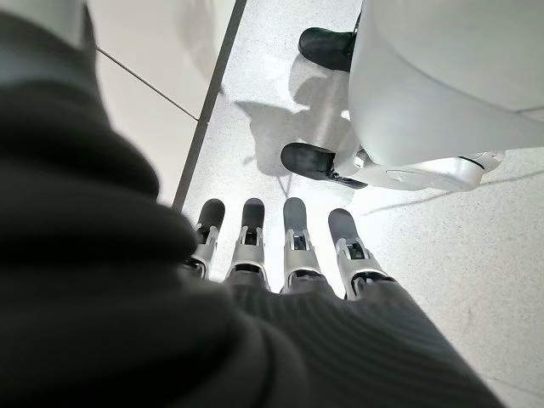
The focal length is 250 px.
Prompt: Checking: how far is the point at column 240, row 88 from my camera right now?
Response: 54.5 cm

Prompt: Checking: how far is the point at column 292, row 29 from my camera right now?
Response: 52.6 cm

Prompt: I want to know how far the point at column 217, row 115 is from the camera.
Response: 55.4 cm

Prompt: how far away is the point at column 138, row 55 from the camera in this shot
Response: 31.3 cm

